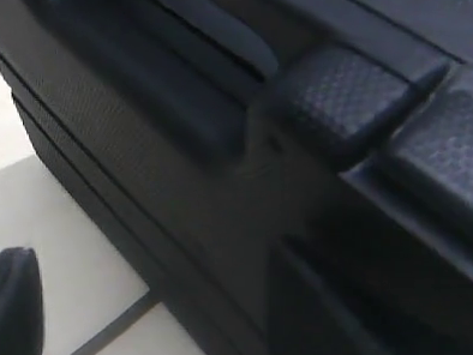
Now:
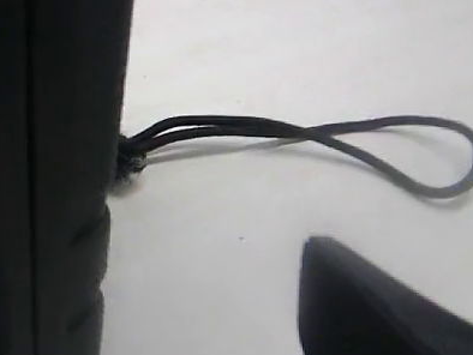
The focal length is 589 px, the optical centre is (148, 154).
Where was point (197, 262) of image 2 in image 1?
out of view
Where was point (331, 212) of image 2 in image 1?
out of view
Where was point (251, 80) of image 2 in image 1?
hidden
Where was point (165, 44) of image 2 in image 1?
hidden
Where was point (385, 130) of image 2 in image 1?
out of view
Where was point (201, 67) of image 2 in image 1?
hidden
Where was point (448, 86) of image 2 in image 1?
out of view
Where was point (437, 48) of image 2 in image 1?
out of view
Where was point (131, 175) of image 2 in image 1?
hidden
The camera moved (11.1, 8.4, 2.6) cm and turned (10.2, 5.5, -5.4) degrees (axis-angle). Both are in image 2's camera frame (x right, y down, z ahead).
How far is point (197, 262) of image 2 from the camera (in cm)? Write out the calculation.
Same point in image 1: out of view, so can't triangulate
Depth ≈ 29.8 cm
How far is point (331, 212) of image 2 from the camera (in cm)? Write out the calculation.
Same point in image 1: out of view, so can't triangulate
Depth ≈ 34.2 cm
